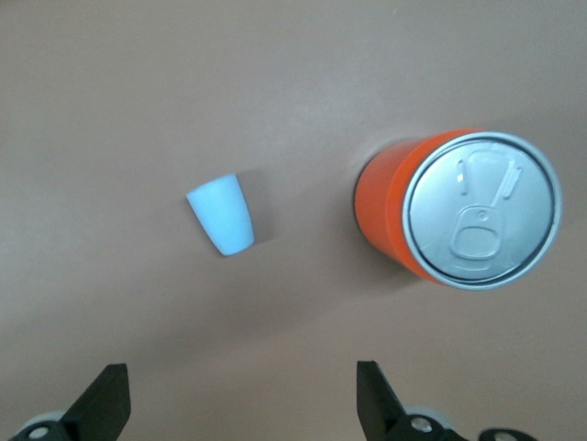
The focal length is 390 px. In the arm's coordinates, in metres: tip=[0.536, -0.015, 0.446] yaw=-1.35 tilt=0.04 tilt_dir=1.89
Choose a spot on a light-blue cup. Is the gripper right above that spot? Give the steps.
Light-blue cup: pixel (218, 204)
Going straight down, the gripper lands at: (271, 231)
Offset right in the image ≈ -0.072 m
Offset up in the image ≈ 0.045 m
Image right, in the arm's axes = (cos(yaw), sin(yaw)) = (cos(-1.35), sin(-1.35)) = (0.219, -0.976)
Image up, in the arm's axes = (-sin(yaw), cos(yaw)) = (0.976, 0.219)
Move = offset right × image right + offset up × image up = -0.072 × (0.219, -0.976) + 0.045 × (0.976, 0.219) = (0.028, 0.080) m
New position = tip + move = (0.536, -0.015) + (0.028, 0.080) = (0.564, 0.065) m
Length of the move = √(0.028² + 0.080²) = 0.085 m
Lined up (within 0.02 m)? 0.085 ≥ 0.02, so no
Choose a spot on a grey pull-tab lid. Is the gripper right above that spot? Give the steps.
Grey pull-tab lid: pixel (481, 212)
Going straight down, the gripper lands at: (271, 231)
Offset right in the image ≈ 0.222 m
Offset up in the image ≈ 0.043 m
Image right, in the arm's axes = (cos(yaw), sin(yaw)) = (cos(-1.35), sin(-1.35)) = (0.219, -0.976)
Image up, in the arm's axes = (-sin(yaw), cos(yaw)) = (0.976, 0.219)
Move = offset right × image right + offset up × image up = 0.222 × (0.219, -0.976) + 0.043 × (0.976, 0.219) = (0.091, -0.207) m
New position = tip + move = (0.536, -0.015) + (0.091, -0.207) = (0.627, -0.222) m
Length of the move = √(0.091² + (-0.207)²) = 0.226 m
Lined up (within 0.02 m)? 0.226 ≥ 0.02, so no
